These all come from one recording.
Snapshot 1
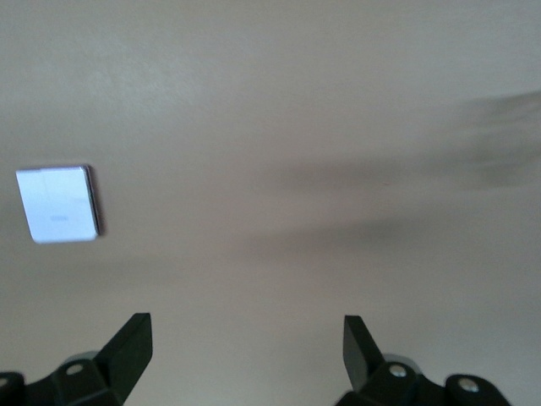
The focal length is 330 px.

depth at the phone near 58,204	377 mm
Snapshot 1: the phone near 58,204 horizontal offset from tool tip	237 mm left
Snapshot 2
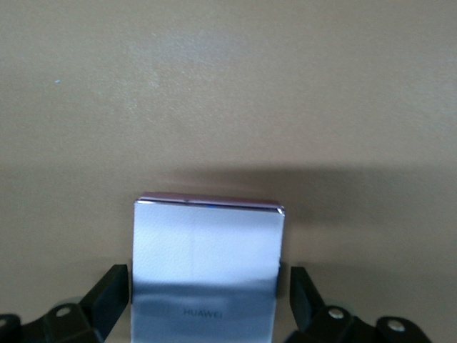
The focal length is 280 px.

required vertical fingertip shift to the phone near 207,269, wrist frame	14 mm up
